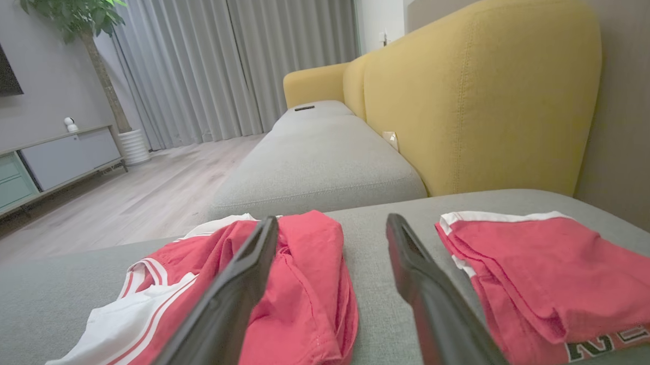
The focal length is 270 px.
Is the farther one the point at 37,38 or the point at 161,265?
the point at 37,38

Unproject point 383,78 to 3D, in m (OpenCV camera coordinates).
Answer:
(0.227, -0.404, 1.068)

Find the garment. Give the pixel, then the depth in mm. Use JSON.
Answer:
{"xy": [317, 267], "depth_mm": 240}

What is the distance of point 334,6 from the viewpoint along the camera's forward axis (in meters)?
3.339

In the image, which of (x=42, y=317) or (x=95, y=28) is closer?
(x=42, y=317)

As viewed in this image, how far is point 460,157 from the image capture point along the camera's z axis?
0.559m

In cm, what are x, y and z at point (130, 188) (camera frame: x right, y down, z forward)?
(-159.8, 5.2, 218.9)

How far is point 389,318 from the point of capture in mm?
216

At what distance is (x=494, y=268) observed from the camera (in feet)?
0.652

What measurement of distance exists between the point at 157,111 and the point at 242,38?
4.919 feet

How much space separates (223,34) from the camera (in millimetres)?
3404

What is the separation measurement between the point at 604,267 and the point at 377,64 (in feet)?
3.734

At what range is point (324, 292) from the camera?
215 millimetres

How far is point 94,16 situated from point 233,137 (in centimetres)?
181.9

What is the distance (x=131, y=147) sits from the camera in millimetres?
2976

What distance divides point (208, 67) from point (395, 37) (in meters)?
2.598

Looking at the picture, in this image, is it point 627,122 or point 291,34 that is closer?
point 627,122

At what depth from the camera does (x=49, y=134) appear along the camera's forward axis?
237.4 centimetres
